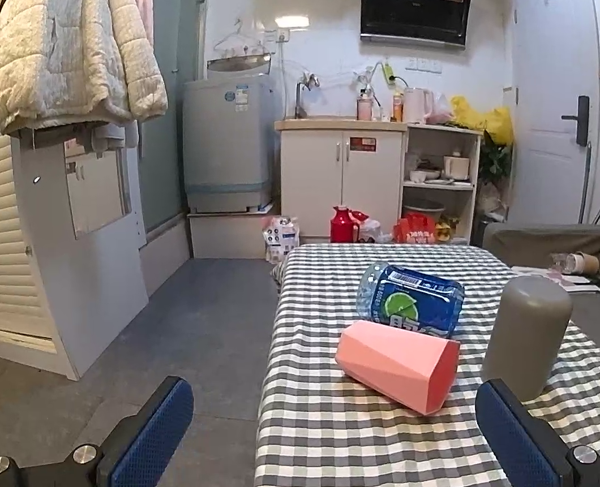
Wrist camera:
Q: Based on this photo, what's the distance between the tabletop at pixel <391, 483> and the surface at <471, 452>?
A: Approximately 7.1 centimeters.
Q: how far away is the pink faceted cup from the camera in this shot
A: 24.7 centimeters.
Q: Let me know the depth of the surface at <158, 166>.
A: Close to 175.8 centimeters.
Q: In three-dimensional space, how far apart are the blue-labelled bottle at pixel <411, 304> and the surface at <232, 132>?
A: ~177.3 centimeters
